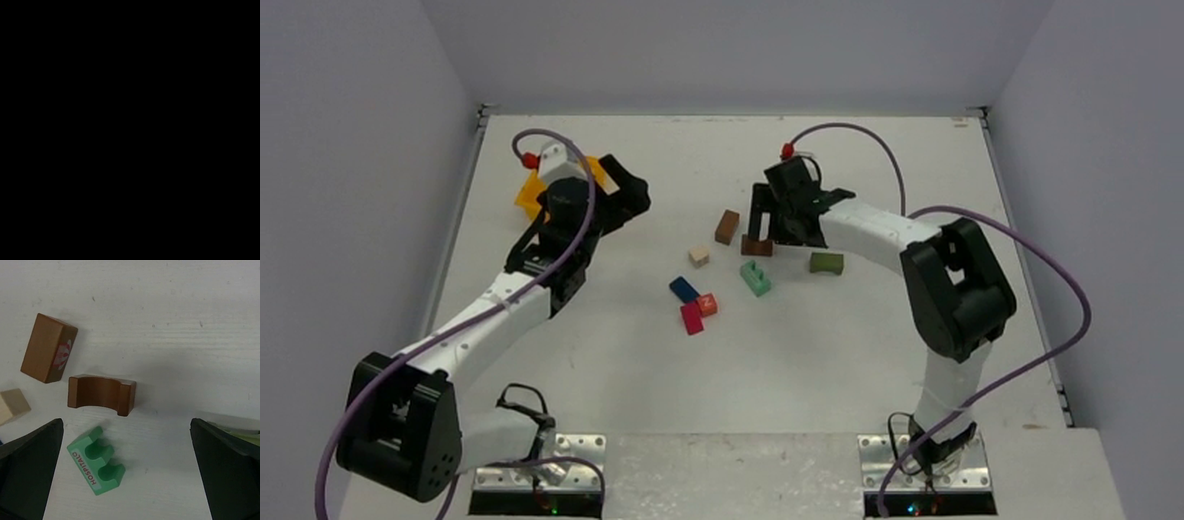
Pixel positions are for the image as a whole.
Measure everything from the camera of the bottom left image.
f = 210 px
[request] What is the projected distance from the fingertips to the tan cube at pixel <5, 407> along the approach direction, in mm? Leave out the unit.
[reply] 47
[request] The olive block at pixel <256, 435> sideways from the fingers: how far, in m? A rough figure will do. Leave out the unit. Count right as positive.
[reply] +0.11
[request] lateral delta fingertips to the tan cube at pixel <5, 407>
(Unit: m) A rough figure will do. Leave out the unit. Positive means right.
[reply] -0.13
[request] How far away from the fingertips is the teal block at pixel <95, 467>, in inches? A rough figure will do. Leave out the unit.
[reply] 3
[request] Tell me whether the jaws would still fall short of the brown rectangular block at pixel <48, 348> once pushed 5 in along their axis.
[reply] Nope.
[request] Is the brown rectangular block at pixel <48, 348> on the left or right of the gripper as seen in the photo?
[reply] left
